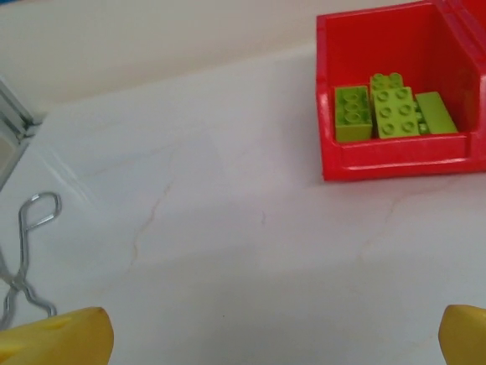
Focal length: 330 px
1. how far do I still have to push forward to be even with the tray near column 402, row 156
~7 in
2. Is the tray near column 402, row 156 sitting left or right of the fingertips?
right
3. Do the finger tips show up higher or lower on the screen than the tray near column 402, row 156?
lower
